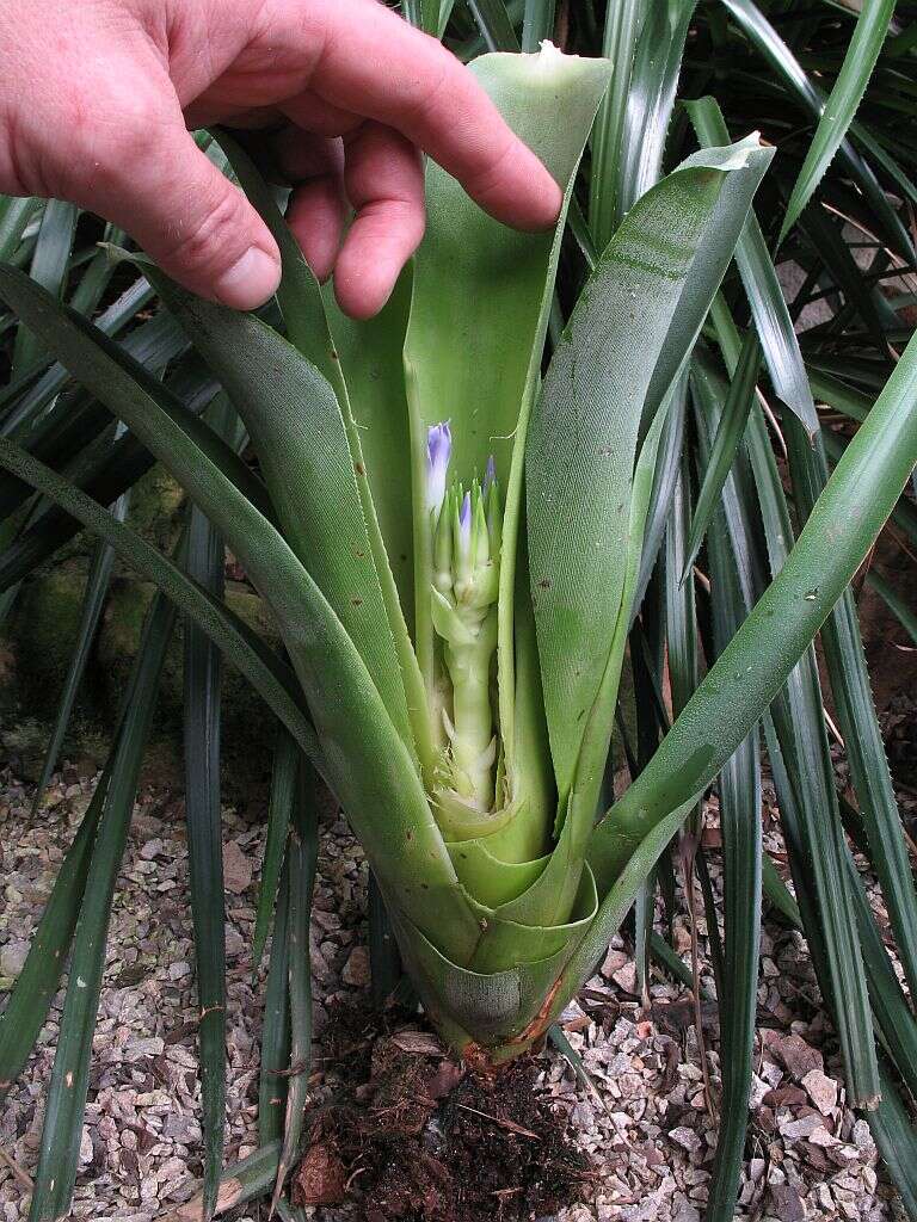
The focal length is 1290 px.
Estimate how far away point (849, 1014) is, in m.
0.38
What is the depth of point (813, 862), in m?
0.39
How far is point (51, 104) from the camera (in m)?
0.27
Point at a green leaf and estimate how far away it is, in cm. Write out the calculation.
Pixel: (488, 316)
Edge pixels: (429, 689), (527, 57)
Span in pixels = √((527 - 429)² + (689 - 57)²) = 640 px
Physical span ≈ 17.6 cm
Distance from the camera = focal length × physical span / span in pixels = 1290 × 17.6 / 640 = 35.5 cm
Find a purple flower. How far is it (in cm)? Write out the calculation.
Pixel: (437, 463)
Edge pixels: (434, 512), (441, 424)
Span in pixels = √((441 - 434)² + (512 - 424)²) = 88 px
Physical span ≈ 2.3 cm
Distance from the camera = focal length × physical span / span in pixels = 1290 × 2.3 / 88 = 33.7 cm
